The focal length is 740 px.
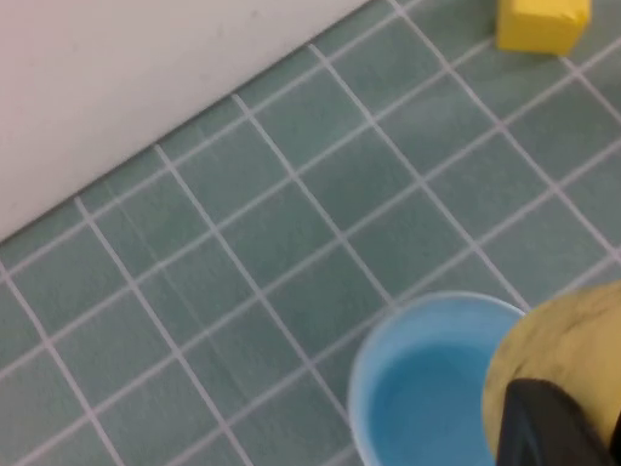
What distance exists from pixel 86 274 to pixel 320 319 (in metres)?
0.117

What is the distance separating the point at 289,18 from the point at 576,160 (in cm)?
15.8

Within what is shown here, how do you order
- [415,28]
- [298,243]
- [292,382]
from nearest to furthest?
[292,382]
[298,243]
[415,28]

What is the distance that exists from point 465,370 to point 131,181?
0.614ft

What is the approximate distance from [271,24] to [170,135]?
0.248ft

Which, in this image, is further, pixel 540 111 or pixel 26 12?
pixel 540 111

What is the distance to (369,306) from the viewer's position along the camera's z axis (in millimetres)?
347

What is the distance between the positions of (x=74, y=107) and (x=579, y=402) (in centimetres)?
27.6

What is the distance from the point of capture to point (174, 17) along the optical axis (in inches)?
12.65

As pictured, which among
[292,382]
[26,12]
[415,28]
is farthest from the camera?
[415,28]

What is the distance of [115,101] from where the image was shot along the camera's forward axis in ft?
1.127

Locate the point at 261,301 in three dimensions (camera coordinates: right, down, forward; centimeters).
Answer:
(-2.3, 3.3, 35.0)

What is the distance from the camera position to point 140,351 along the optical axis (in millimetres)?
346

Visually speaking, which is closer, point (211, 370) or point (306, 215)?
point (211, 370)

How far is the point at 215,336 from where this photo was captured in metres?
0.346

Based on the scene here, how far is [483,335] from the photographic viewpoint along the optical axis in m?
0.332

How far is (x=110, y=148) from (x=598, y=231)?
0.788 ft

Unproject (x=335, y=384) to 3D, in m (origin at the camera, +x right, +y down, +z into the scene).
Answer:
(0.011, 0.069, 0.336)

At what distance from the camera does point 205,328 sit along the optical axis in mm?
347

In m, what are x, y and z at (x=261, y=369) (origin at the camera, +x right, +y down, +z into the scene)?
(-0.023, 0.063, 0.340)

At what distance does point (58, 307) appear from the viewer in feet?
1.163

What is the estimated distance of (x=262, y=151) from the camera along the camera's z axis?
1.232 feet
